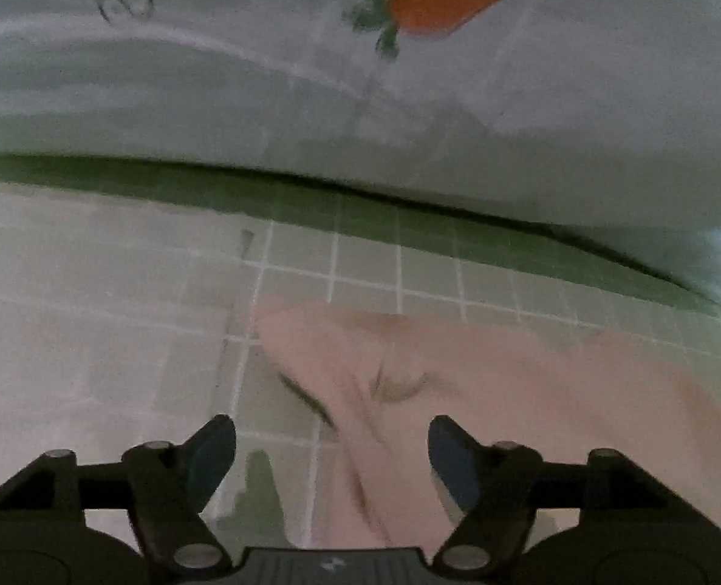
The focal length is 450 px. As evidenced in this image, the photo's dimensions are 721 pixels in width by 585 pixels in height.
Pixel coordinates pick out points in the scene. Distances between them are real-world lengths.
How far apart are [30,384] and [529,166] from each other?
272mm

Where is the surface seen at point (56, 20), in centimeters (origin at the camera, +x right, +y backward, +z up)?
(-14.7, -15.8, 14.0)

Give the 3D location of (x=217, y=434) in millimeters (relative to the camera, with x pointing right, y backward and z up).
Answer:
(-40, -118, -40)

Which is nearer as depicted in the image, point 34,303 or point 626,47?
point 626,47

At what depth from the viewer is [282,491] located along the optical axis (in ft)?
0.554

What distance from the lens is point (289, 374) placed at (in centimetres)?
20.3

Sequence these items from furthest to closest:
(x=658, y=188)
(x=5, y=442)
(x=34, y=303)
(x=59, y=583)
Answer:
(x=658, y=188) → (x=34, y=303) → (x=5, y=442) → (x=59, y=583)

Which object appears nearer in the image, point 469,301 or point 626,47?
point 626,47

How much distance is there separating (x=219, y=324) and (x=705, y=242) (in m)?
0.353

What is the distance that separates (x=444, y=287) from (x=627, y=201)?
0.132 meters

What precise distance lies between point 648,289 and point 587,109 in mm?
196

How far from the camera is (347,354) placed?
0.217 m

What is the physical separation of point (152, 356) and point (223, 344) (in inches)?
1.34

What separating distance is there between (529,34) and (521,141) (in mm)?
56

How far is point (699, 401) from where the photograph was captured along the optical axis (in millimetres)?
259

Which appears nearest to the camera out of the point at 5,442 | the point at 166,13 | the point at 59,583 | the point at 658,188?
the point at 59,583

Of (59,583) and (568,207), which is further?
(568,207)

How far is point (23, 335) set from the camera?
6.96 inches

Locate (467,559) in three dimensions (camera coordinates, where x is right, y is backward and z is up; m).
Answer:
(0.017, -0.058, -0.039)

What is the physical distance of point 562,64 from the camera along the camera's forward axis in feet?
0.591

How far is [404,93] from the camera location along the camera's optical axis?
0.197 metres

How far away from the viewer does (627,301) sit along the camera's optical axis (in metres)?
0.299

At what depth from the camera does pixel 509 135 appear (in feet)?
0.685
